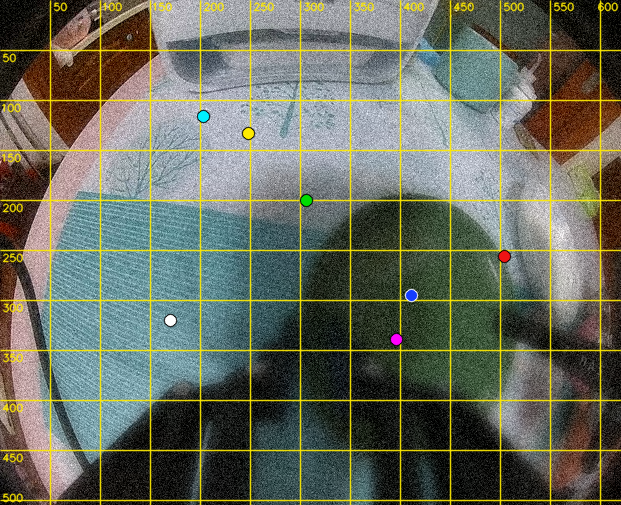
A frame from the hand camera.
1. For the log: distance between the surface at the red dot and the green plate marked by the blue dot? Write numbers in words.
Twelve centimetres
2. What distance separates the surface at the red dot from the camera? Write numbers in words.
Sixteen centimetres
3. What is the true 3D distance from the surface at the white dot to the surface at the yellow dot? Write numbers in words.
Fourteen centimetres
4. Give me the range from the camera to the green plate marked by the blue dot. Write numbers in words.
Thirteen centimetres
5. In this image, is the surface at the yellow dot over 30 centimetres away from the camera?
Nope
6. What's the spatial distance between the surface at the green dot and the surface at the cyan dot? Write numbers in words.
Twelve centimetres
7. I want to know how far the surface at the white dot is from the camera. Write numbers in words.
Eleven centimetres
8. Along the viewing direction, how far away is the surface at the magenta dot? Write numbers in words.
Twelve centimetres
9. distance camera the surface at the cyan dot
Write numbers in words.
Fifteen centimetres
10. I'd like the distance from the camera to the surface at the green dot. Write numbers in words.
Fourteen centimetres
